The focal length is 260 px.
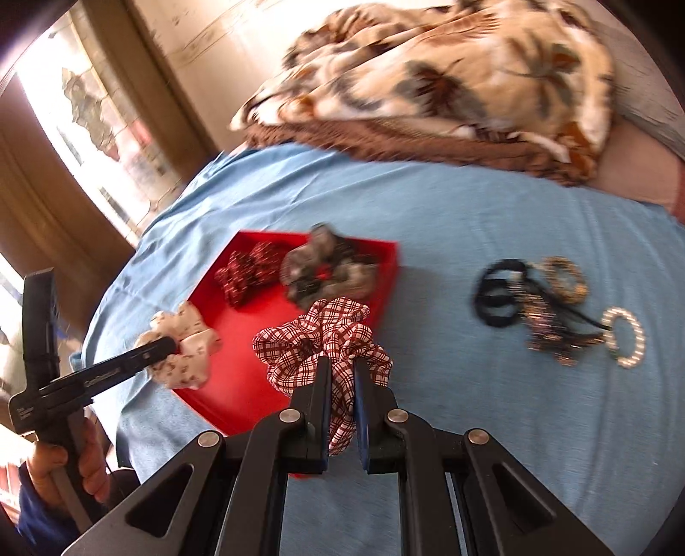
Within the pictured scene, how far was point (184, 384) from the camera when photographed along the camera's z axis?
0.20 metres

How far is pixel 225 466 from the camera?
0.06 meters

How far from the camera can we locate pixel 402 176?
392mm

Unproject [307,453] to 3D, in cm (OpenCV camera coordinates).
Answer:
(-0.9, 4.5, 6.5)

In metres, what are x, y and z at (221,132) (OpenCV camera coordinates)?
(-0.557, -0.774, 0.987)

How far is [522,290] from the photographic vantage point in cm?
19.9

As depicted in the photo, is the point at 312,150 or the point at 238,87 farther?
the point at 238,87

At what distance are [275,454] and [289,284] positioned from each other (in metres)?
0.21

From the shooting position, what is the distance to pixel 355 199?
38.4cm

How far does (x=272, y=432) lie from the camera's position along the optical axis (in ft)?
0.23

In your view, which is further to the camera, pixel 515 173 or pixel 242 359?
pixel 515 173

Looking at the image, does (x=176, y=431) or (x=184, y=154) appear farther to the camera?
(x=184, y=154)

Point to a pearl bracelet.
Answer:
(627,338)

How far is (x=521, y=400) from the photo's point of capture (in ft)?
0.55

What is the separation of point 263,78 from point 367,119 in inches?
26.14

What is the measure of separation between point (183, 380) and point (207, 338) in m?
0.05

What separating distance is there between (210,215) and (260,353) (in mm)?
439

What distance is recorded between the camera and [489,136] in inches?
12.34

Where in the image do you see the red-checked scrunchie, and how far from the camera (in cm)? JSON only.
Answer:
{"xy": [326, 342], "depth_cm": 13.1}
